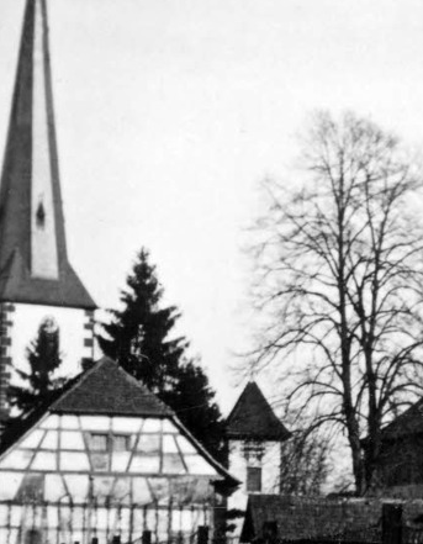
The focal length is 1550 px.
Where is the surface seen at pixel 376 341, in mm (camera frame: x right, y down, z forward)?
(4269, 1789, 40148)

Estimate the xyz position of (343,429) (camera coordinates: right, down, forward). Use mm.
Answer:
(3371, 4035, 39555)

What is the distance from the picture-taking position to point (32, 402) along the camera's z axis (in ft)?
256

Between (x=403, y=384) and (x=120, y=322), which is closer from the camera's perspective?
(x=403, y=384)

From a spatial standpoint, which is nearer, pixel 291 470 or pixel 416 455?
pixel 291 470

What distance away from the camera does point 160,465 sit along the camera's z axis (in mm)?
51485

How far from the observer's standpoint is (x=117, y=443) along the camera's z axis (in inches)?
2021

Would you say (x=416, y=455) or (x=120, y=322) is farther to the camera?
(x=120, y=322)

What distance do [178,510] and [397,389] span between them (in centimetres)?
1264

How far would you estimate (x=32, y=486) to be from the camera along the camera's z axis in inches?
1970

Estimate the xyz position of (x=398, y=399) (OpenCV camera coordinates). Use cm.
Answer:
(471, 320, 3902)

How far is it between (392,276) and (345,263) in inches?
50.2

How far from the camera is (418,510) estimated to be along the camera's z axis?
47321 mm

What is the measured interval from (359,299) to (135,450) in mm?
13482

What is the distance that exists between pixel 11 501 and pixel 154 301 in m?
20.6

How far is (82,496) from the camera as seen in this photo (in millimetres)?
49876

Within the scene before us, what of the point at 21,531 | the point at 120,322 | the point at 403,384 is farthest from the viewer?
the point at 120,322

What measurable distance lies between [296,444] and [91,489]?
1255 centimetres

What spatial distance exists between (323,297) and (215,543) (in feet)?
94.0

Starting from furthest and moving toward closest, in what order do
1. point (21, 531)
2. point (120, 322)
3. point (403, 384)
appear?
1. point (120, 322)
2. point (21, 531)
3. point (403, 384)

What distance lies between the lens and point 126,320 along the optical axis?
6831 cm

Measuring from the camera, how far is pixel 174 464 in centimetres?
5148

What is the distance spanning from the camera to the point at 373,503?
41.0m
